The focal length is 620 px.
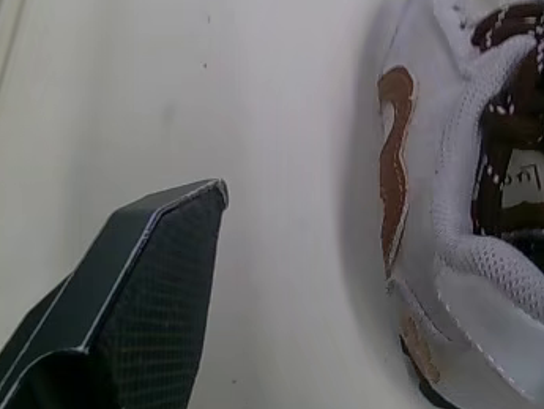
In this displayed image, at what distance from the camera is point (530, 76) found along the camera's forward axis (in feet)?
0.381

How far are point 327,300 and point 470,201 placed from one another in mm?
59

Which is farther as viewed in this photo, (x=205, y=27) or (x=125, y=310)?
(x=205, y=27)

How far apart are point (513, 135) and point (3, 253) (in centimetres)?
14.0

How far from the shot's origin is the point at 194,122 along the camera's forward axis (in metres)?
0.198

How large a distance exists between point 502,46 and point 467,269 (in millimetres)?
48

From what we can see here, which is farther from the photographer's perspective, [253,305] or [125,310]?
[253,305]

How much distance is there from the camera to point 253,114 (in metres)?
0.198

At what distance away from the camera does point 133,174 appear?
19.1 centimetres

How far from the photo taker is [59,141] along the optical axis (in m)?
0.198

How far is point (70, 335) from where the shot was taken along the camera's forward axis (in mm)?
65

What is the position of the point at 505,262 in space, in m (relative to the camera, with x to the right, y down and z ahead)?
(0.040, 0.010, 0.103)

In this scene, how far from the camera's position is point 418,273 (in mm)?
129

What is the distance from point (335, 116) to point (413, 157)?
55mm

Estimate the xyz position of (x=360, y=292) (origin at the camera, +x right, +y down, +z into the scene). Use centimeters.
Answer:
(2.4, 2.4, 16.6)

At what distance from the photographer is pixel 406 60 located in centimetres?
16.1

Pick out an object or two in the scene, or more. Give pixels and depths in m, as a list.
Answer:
- small white shoe (461, 319): 0.110 m
